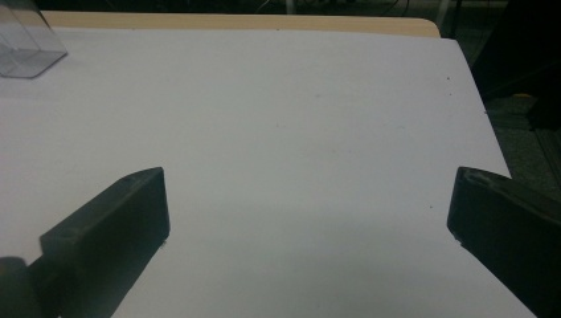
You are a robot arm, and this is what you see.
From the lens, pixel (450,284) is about 14 cm away.
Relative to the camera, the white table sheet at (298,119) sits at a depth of 24 cm.
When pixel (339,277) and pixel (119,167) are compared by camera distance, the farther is pixel (119,167).
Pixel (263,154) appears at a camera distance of 21 cm.
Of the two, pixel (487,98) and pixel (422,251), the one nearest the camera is pixel (422,251).
